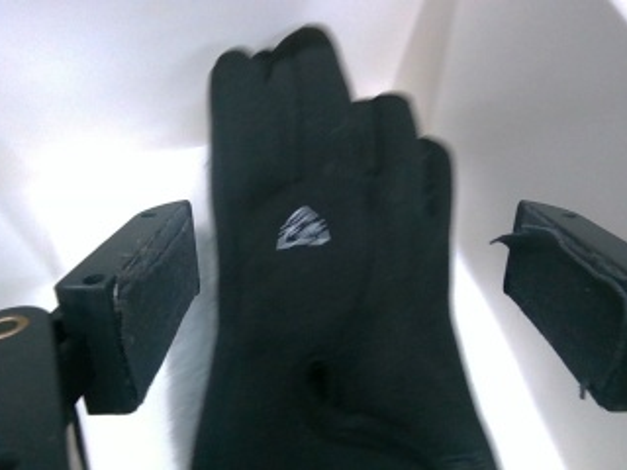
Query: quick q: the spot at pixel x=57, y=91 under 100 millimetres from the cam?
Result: no
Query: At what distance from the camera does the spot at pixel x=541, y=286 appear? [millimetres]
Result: That's 92 millimetres.
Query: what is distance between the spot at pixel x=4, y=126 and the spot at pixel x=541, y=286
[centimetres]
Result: Best guess: 21.7 centimetres.
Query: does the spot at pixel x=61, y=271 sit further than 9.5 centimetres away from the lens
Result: yes
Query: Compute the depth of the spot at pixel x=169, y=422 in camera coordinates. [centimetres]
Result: 18.6 centimetres or so.
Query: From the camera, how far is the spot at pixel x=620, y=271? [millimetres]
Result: Around 72 millimetres.
